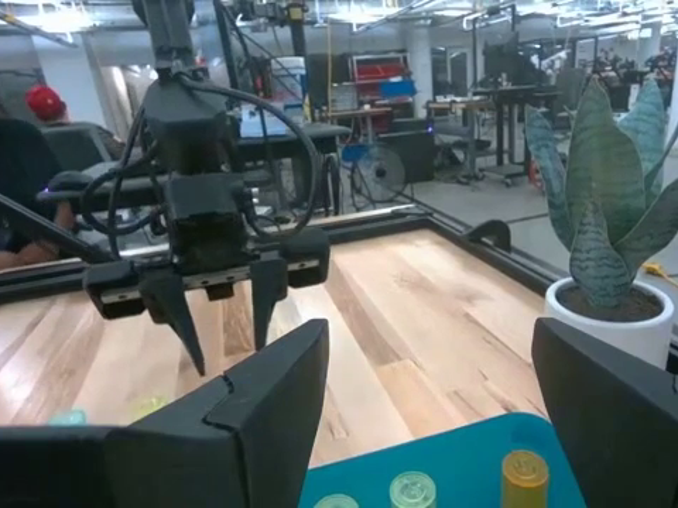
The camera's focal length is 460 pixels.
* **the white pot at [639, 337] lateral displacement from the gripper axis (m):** 0.171 right
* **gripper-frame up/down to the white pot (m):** 0.115 down
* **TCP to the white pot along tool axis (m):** 0.192
